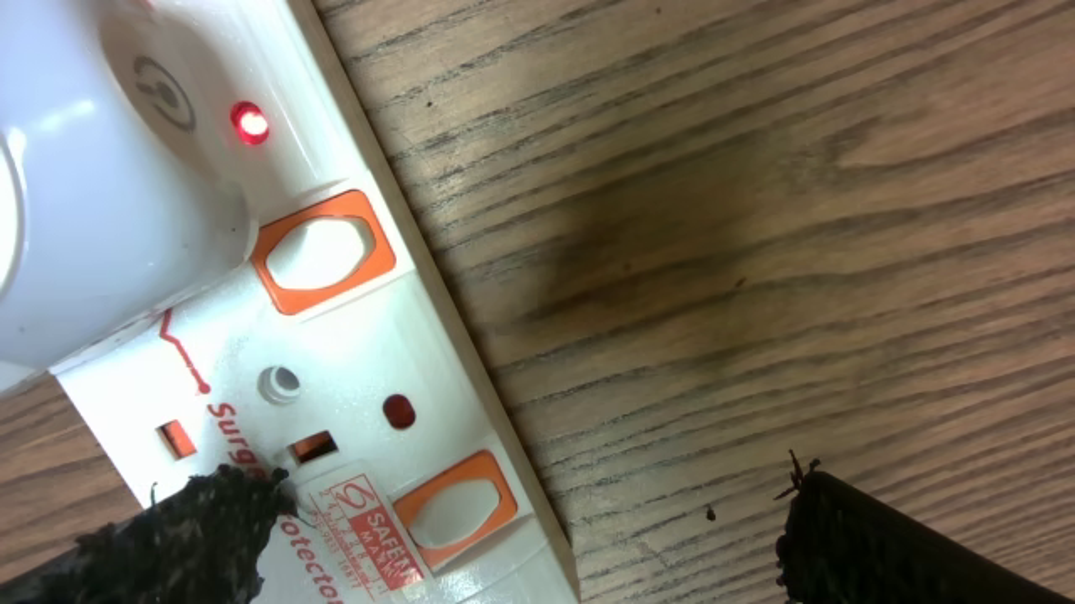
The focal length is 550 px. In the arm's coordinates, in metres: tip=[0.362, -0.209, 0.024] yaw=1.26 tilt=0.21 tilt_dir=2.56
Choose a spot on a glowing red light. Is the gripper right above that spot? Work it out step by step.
Glowing red light: pixel (247, 118)
Where the gripper would land: (526, 441)
Offset right in the image ≈ -0.045 m
Offset up in the image ≈ 0.064 m
Image right, in the arm's axes = (cos(yaw), sin(yaw)) = (cos(1.26), sin(1.26)) = (0.306, 0.952)
Image up, in the arm's axes = (-sin(yaw), cos(yaw)) = (-0.952, 0.306)
Move = offset right × image right + offset up × image up = -0.045 × (0.306, 0.952) + 0.064 × (-0.952, 0.306) = (-0.075, -0.023) m
Target = tip + move = (0.362, -0.209) + (-0.075, -0.023) = (0.287, -0.232) m
Distance to move = √((-0.075)² + (-0.023)²) = 0.078 m
Lined up (within 0.02 m)? 0.078 ≥ 0.02, so no
